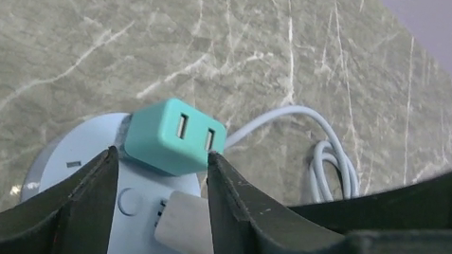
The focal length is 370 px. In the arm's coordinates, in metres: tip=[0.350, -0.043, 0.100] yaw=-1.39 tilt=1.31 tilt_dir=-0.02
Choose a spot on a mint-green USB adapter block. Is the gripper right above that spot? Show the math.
Mint-green USB adapter block: at (171, 136)
Going straight down, the gripper lands at: (74, 187)
Offset right in the picture ~ 0.014 m
Offset up in the picture ~ 0.015 m
Picture right, in the arm's axes = (cos(yaw), sin(yaw)) = (cos(-1.39), sin(-1.39)) = (0.180, -0.984)
Picture up, in the arm's axes = (-sin(yaw), cos(yaw)) = (0.984, 0.180)
Move = offset right * picture right + offset up * picture up = 0.014 * (0.180, -0.984) + 0.015 * (0.984, 0.180) = (0.017, -0.011) m
Target = tip + move = (0.350, -0.043) + (0.017, -0.011) = (0.367, -0.054) m
Distance to move = sqrt(0.017**2 + (-0.011)**2) = 0.02025 m
Lined up (within 0.02 m)? 0.02025 >= 0.02, so no
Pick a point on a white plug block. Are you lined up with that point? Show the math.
White plug block: at (183, 230)
Going straight down, the gripper lands at: (74, 187)
Offset right in the picture ~ 0.033 m
Offset up in the picture ~ -0.025 m
Picture right, in the arm's axes = (cos(yaw), sin(yaw)) = (cos(-1.39), sin(-1.39)) = (0.180, -0.984)
Picture up, in the arm's axes = (-sin(yaw), cos(yaw)) = (0.984, 0.180)
Move = offset right * picture right + offset up * picture up = 0.033 * (0.180, -0.984) + (-0.025) * (0.984, 0.180) = (-0.019, -0.037) m
Target = tip + move = (0.350, -0.043) + (-0.019, -0.037) = (0.331, -0.080) m
Distance to move = sqrt((-0.019)**2 + (-0.037)**2) = 0.042 m
Lined up (within 0.02 m)? 0.042 >= 0.02, so no
